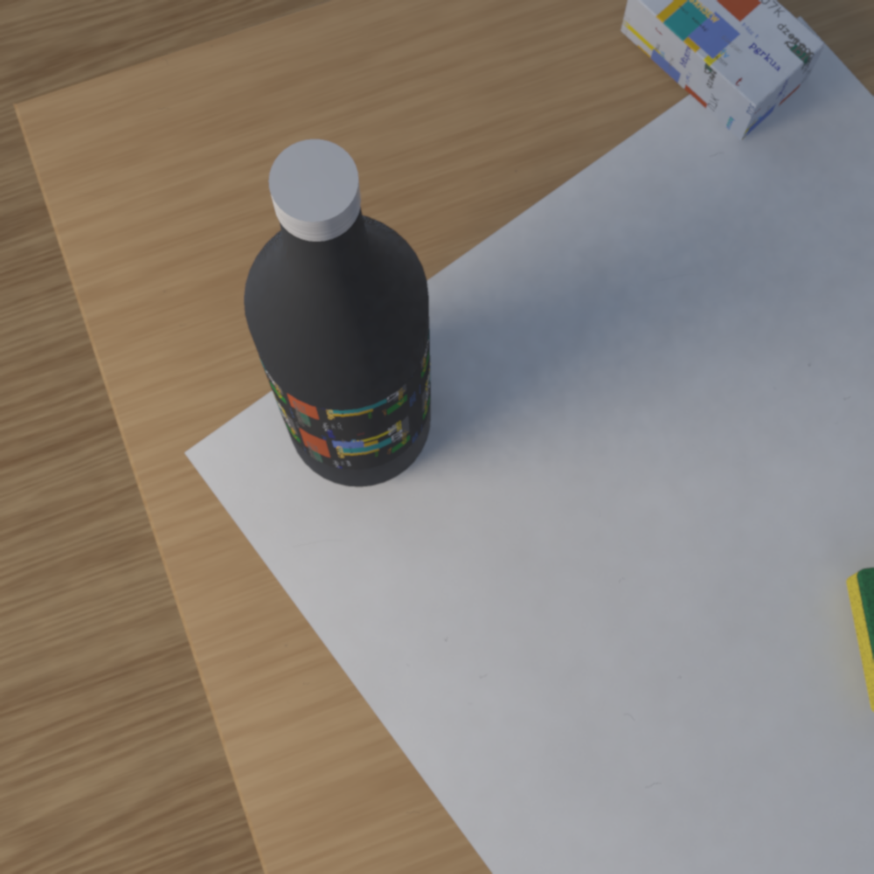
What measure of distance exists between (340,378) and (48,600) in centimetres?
90.1

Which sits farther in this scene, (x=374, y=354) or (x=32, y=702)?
(x=32, y=702)

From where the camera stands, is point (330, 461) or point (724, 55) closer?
point (330, 461)

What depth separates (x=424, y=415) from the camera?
0.730 metres

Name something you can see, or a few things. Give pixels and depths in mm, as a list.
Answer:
- bottle (341,322): 571 mm

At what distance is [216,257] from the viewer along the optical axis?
814mm

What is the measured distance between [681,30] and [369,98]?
0.577 ft

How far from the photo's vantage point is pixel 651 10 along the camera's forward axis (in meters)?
0.805

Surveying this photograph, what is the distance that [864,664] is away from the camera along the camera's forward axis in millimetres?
751

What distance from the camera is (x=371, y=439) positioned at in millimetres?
689

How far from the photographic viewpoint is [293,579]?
0.768m

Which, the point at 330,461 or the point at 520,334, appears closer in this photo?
the point at 330,461

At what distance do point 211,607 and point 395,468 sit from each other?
119 millimetres

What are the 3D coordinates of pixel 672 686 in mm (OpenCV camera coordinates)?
(119, 127, 754)

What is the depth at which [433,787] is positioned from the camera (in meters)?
0.742

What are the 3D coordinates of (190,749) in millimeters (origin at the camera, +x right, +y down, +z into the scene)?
(-228, 290, 1380)

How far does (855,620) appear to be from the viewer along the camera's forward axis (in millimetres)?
758

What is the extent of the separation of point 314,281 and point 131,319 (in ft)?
0.927
